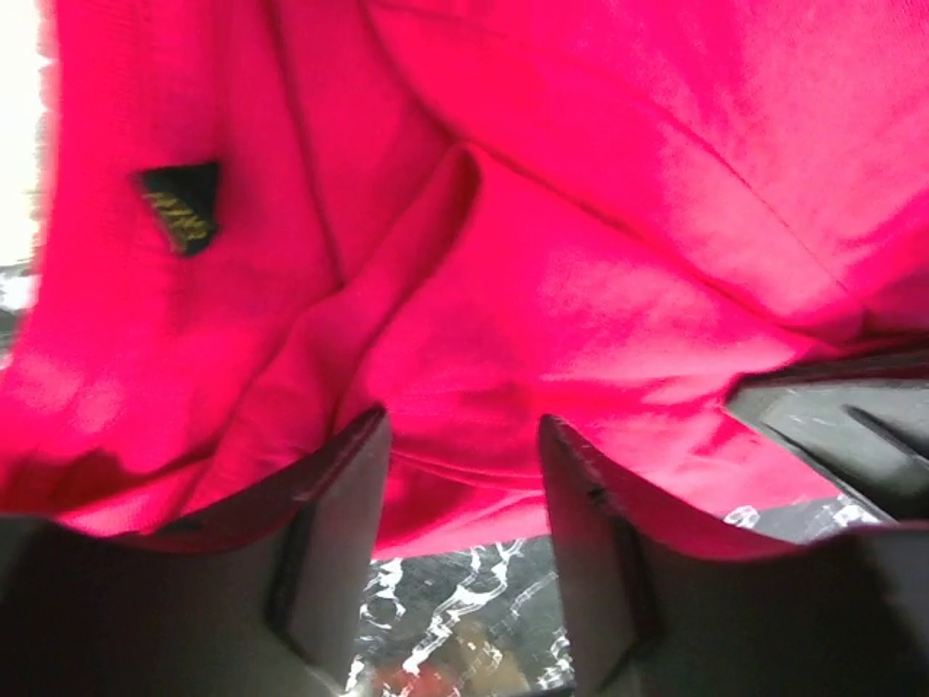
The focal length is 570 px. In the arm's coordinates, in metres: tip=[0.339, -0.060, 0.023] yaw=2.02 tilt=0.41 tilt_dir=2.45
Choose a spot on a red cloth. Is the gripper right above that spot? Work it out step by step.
Red cloth: pixel (508, 211)
Going straight down, the gripper lands at: (459, 427)
Offset right in the image ≈ 0.011 m
Offset up in the image ≈ 0.059 m
Image right, in the arm's axes = (cos(yaw), sin(yaw)) = (cos(2.02), sin(2.02)) = (-0.434, 0.901)
Image up, in the arm's axes = (-sin(yaw), cos(yaw)) = (-0.901, -0.434)
Move = offset right × image right + offset up × image up = 0.011 × (-0.434, 0.901) + 0.059 × (-0.901, -0.434) = (-0.058, -0.016) m
New position = tip + move = (0.339, -0.060) + (-0.058, -0.016) = (0.281, -0.076) m
Length of the move = √((-0.058)² + (-0.016)²) = 0.060 m
Lined up (within 0.02 m)? 0.060 ≥ 0.02, so no
